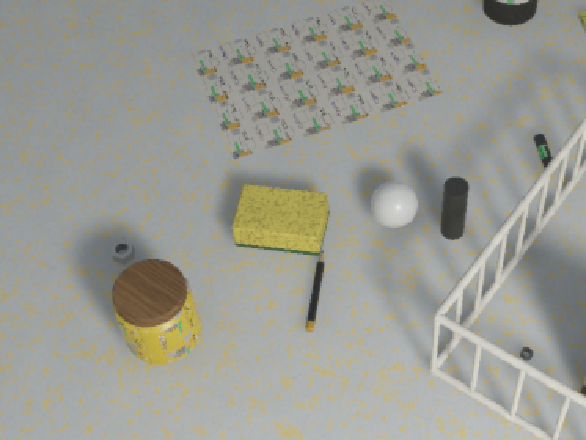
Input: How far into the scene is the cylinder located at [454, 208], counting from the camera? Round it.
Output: 4 ft
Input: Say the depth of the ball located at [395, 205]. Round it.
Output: 4 ft
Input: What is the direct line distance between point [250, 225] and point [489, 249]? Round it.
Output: 1 ft
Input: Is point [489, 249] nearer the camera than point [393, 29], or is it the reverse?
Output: point [489, 249]
